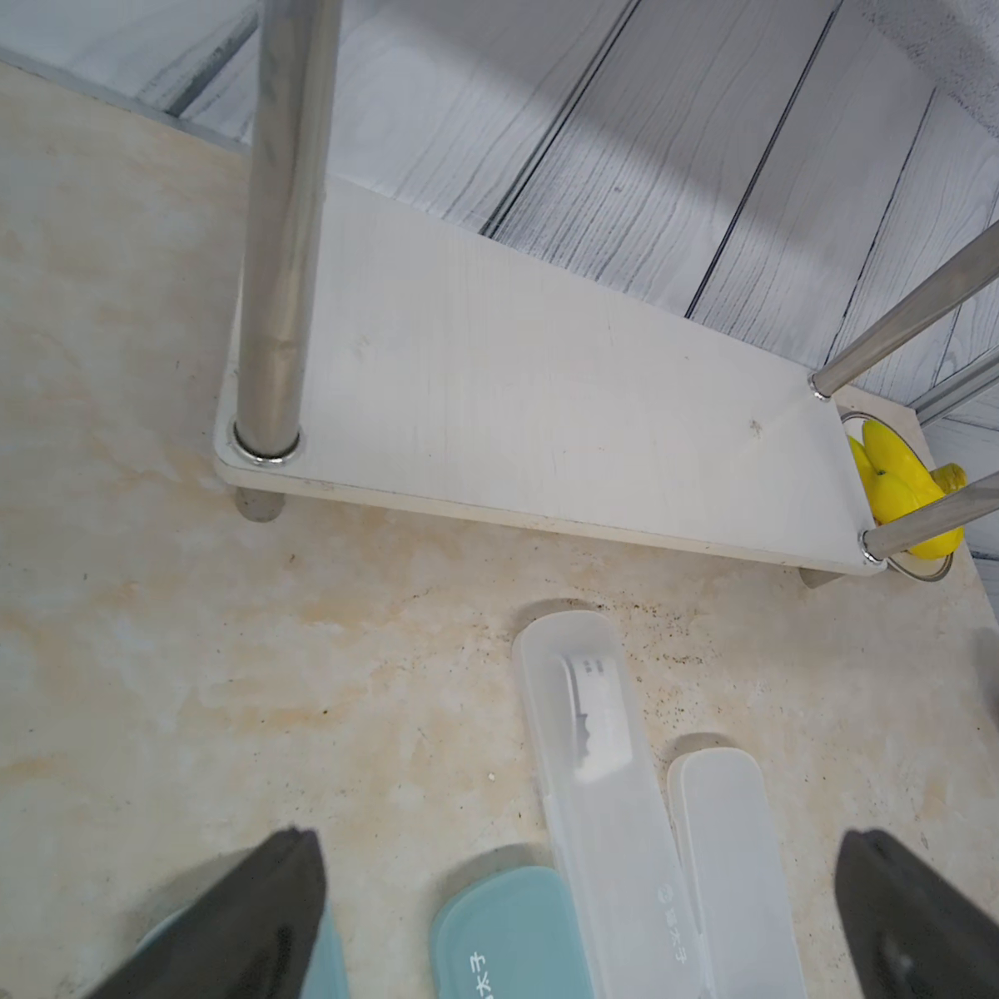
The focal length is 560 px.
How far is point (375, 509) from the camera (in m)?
0.34
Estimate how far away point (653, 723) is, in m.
0.38
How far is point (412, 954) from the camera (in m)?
0.26
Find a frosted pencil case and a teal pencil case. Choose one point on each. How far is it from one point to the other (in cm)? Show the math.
Frosted pencil case: pixel (608, 823), depth ≈ 32.6 cm
Teal pencil case: pixel (505, 936), depth ≈ 27.2 cm
Difference in the image plane ≈ 6.0 cm
Depth difference = 32.6 - 27.2 = 5.4 cm
Total distance = sqrt(difference in the image plane^2 + depth difference^2) = sqrt(6.0^2 + 5.4^2) = 8.1 cm
